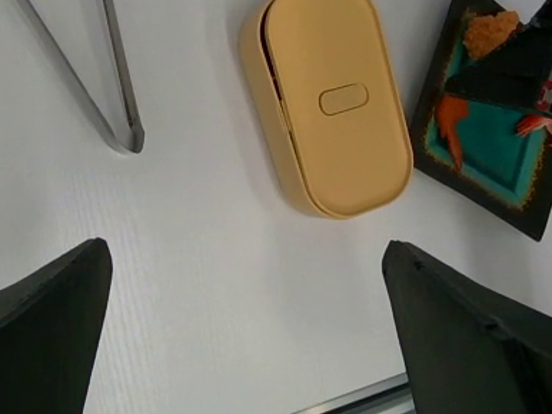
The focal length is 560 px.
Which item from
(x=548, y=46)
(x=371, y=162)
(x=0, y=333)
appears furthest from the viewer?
(x=371, y=162)

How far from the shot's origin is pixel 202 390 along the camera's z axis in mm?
444

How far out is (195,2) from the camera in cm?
43.6

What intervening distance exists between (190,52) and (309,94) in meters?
0.100

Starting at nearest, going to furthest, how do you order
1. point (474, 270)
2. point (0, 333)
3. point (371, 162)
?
point (0, 333) < point (371, 162) < point (474, 270)

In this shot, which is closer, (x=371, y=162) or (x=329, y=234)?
(x=371, y=162)

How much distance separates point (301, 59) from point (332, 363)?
0.871 ft

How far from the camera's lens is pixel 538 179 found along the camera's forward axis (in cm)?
60.6

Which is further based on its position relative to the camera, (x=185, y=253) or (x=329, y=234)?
(x=329, y=234)

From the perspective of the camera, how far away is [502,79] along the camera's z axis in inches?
16.70

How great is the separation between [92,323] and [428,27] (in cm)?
50.7

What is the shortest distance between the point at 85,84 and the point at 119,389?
22.5cm

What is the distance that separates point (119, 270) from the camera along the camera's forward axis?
1.349 feet

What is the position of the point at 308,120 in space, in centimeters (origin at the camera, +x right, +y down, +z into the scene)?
(2.5, -6.8, 43.5)

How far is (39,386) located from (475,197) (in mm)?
512

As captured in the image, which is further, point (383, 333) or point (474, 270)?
point (474, 270)

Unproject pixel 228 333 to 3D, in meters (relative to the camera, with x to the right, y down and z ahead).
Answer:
(-0.039, 0.102, 0.453)

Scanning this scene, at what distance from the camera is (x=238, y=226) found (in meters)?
0.456

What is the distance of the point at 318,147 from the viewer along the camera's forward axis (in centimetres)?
43.9

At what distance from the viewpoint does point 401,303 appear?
5.50 inches

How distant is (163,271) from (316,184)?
13.6 cm

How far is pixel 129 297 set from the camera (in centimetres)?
41.5

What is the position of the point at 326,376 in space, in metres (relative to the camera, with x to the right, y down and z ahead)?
(0.045, 0.149, 0.500)
